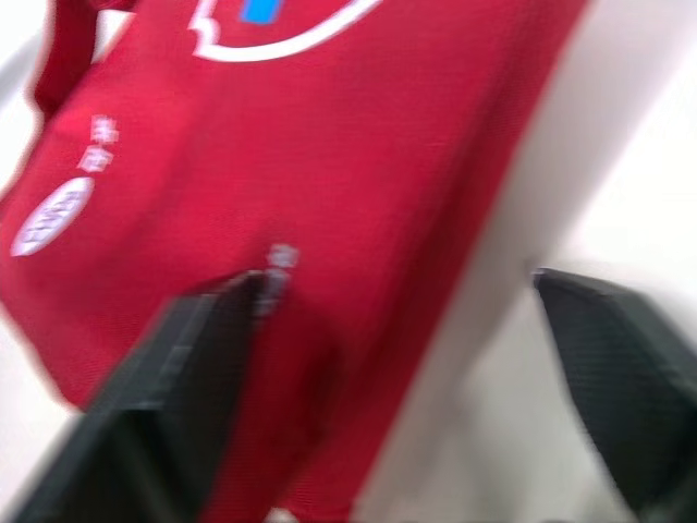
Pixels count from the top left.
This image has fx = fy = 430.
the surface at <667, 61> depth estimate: 10.7 centimeters
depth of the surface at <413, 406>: 10.2 centimeters
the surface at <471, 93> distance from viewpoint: 8.7 centimeters
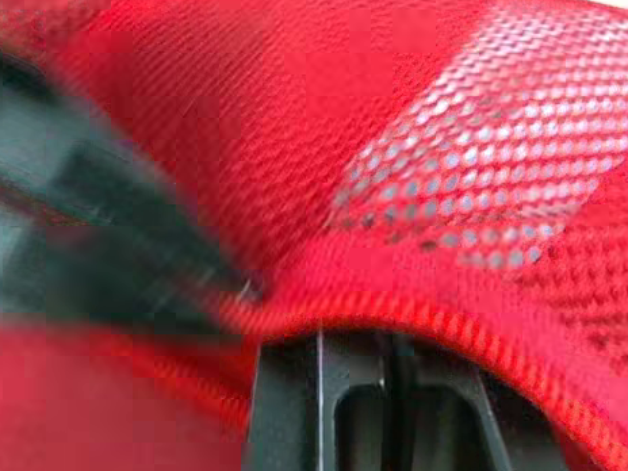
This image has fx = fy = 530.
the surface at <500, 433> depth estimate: 5.8 centimeters
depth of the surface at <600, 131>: 9.8 centimeters
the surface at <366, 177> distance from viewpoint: 8.7 centimeters
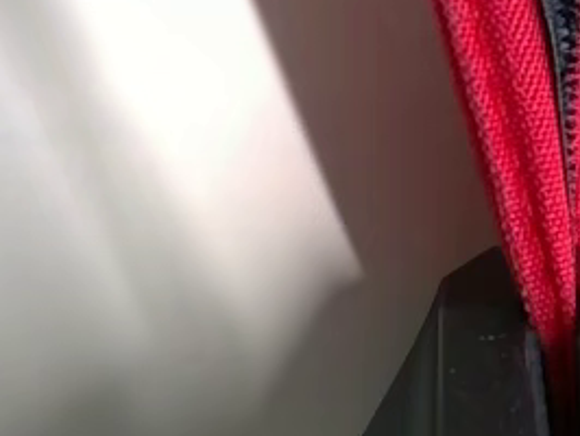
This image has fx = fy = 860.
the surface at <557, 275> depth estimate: 7.0 centimeters
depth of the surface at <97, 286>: 8.1 centimeters
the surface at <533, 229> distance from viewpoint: 7.1 centimeters
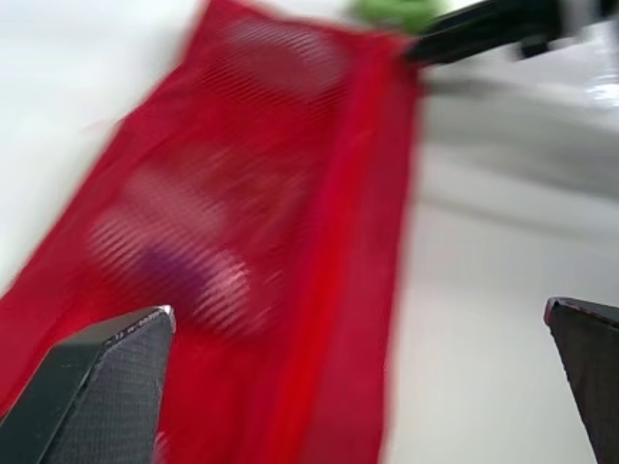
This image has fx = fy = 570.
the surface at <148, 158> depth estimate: 29.0 centimeters
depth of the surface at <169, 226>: 25.5 centimeters
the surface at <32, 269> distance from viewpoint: 24.1 centimeters
